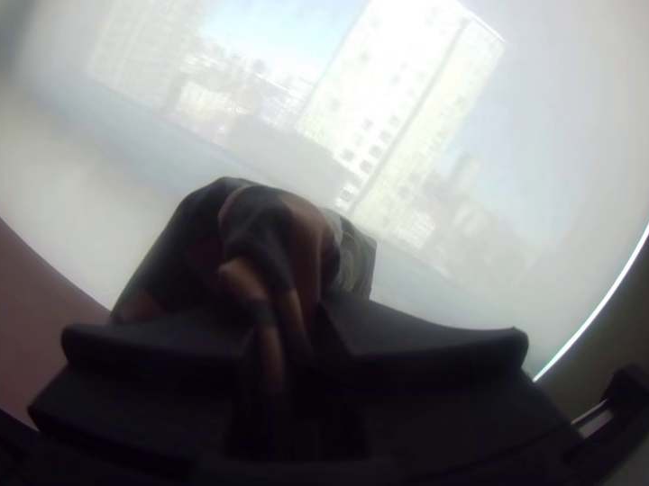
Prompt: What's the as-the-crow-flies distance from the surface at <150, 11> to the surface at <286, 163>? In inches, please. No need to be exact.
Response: About 12 inches

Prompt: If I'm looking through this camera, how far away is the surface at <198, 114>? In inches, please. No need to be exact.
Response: About 14 inches

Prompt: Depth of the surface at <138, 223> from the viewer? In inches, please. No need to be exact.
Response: About 17 inches

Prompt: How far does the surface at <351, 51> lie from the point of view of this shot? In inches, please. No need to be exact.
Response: About 13 inches

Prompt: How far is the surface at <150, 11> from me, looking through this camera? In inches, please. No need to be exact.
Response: About 11 inches

